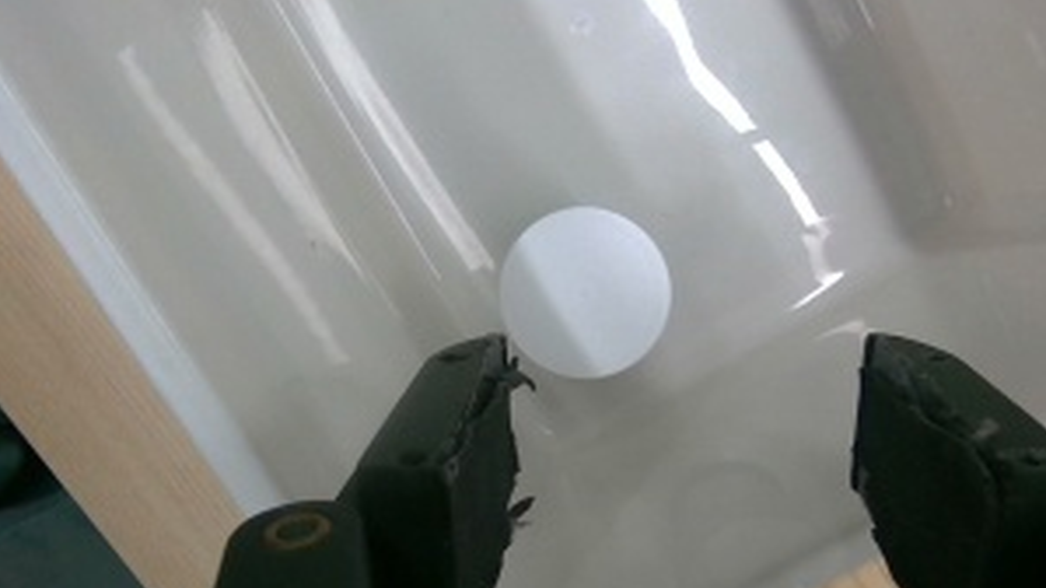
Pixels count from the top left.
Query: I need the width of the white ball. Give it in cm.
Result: 4.0 cm.
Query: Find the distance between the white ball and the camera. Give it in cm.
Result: 17.8 cm.
